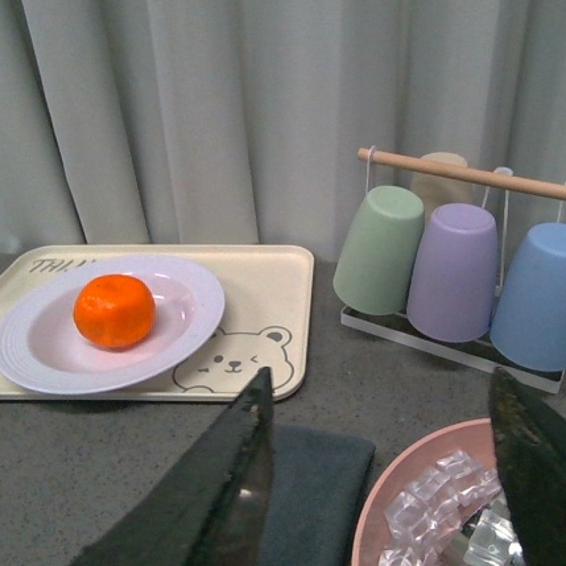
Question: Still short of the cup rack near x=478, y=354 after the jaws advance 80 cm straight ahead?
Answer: no

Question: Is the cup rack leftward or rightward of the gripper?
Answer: right

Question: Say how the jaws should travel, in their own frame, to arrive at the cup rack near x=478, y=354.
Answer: right by 13.7 cm, down by 26.2 cm, forward by 32.1 cm

